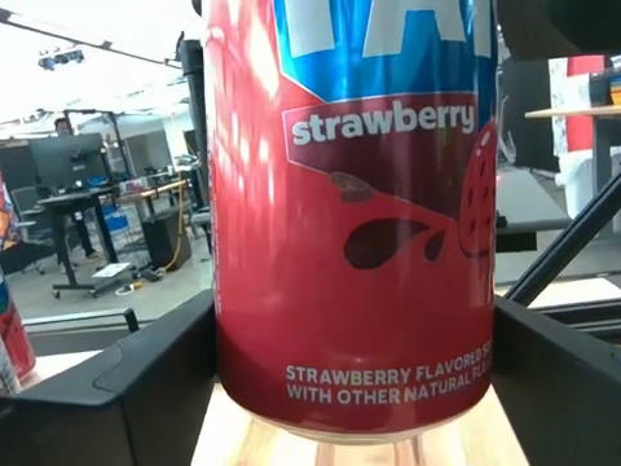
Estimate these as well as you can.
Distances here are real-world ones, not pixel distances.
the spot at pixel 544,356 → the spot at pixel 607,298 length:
1.9 feet
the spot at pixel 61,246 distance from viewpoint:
12.7 feet
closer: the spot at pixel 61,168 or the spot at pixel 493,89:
the spot at pixel 493,89
